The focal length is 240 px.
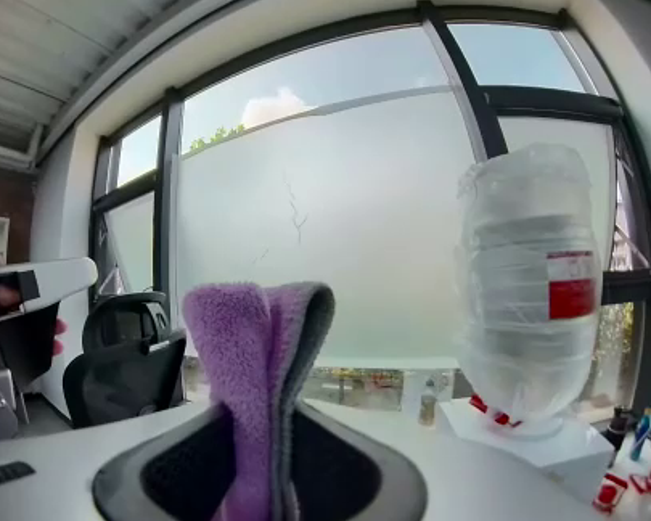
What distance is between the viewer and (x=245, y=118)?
4.044ft

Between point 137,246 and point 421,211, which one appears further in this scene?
point 137,246

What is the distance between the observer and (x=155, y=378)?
2.005ft

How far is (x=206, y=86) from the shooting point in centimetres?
130.3

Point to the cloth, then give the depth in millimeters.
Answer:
(251, 377), 87 millimeters

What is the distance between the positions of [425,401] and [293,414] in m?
1.33

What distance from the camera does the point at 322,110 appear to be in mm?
1120

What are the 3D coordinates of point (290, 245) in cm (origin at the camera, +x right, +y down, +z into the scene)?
(-16.0, -7.2, 110.9)

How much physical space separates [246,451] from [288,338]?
0.174 ft

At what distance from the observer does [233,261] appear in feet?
3.85

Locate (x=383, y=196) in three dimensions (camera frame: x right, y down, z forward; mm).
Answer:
(245, -264, 1031)

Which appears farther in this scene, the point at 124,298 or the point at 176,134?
the point at 176,134

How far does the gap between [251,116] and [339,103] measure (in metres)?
0.49

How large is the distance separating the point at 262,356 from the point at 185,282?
1.39m

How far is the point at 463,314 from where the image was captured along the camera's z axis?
1.468 feet

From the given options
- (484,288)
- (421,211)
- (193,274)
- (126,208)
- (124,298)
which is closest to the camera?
(484,288)

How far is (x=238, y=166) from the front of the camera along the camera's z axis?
1205 millimetres

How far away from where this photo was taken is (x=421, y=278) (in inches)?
38.46
